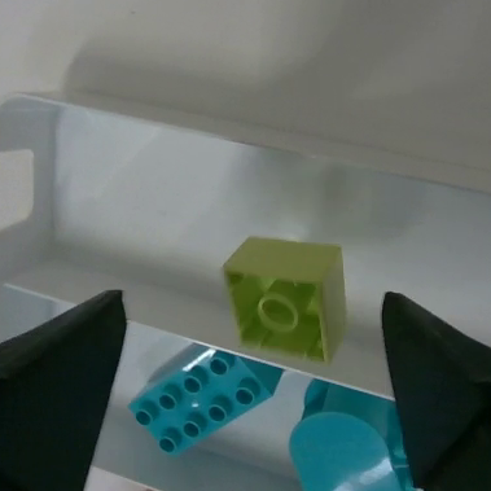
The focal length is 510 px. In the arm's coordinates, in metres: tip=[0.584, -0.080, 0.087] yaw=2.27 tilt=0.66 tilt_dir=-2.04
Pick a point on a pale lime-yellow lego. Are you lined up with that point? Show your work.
Pale lime-yellow lego: pixel (284, 284)
Spot straight below the gripper: (258, 296)
Error right in the image ≈ 0.007 m
Error up in the image ≈ 0.004 m
Image right, in the arm's axes = (cos(yaw), sin(yaw)) = (cos(2.27), sin(2.27)) = (-0.644, 0.765)
Image up, in the arm's axes = (-sin(yaw), cos(yaw)) = (-0.765, -0.644)
Move = error right × image right + error up × image up = 0.007 × (-0.644, 0.765) + 0.004 × (-0.765, -0.644) = (-0.008, 0.003) m
New position = tip + move = (0.584, -0.080) + (-0.008, 0.003) = (0.576, -0.077) m
Distance to move = √((-0.008)² + 0.003²) = 0.009 m
Lined up (within 0.02 m)? 0.009 < 0.02, so yes
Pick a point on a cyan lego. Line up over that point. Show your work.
Cyan lego: pixel (204, 388)
Spot straight below the gripper: (258, 296)
Error right in the image ≈ -0.035 m
Error up in the image ≈ -0.058 m
Image right, in the arm's axes = (cos(yaw), sin(yaw)) = (cos(2.27), sin(2.27)) = (-0.644, 0.765)
Image up, in the arm's axes = (-sin(yaw), cos(yaw)) = (-0.765, -0.644)
Move = error right × image right + error up × image up = -0.035 × (-0.644, 0.765) + (-0.058) × (-0.765, -0.644) = (0.067, 0.011) m
New position = tip + move = (0.584, -0.080) + (0.067, 0.011) = (0.651, -0.069) m
Distance to move = √(0.067² + 0.011²) = 0.068 m
Lined up before the move (within 0.02 m)? 0.068 ≥ 0.02, so no
